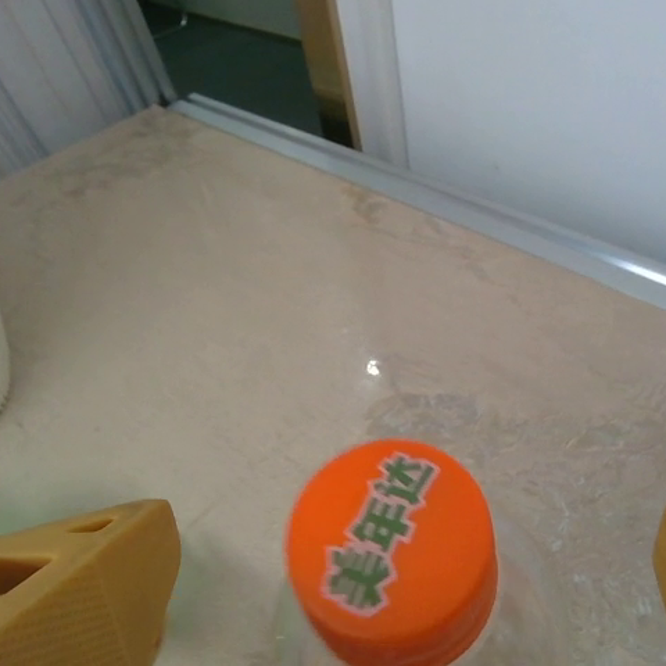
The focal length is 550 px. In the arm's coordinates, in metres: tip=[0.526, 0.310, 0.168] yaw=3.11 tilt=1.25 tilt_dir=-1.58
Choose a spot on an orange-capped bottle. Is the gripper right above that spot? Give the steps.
Orange-capped bottle: pixel (391, 534)
Going straight down, the gripper lands at: (415, 526)
Offset right in the picture ≈ -0.002 m
Offset up in the picture ≈ -0.010 m
Picture right, in the arm's axes = (cos(yaw), sin(yaw)) = (cos(3.11), sin(3.11)) = (-1.000, 0.032)
Picture up, in the arm's axes = (-sin(yaw), cos(yaw)) = (-0.032, -1.000)
Move = offset right × picture right + offset up × picture up = -0.002 × (-1.000, 0.032) + (-0.010) × (-0.032, -1.000) = (0.002, 0.010) m
Goal = tip + move = (0.526, 0.310) + (0.002, 0.010) = (0.528, 0.320) m
Distance to move = √(0.002² + 0.010²) = 0.010 m
Lined up (within 0.02 m)? 0.010 < 0.02, so yes
